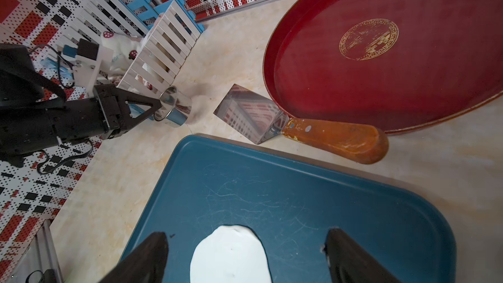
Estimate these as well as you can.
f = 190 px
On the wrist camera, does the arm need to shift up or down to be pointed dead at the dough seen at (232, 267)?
Down.
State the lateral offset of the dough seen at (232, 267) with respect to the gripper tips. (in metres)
Left by 0.014 m.
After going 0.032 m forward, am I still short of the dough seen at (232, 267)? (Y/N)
Y.
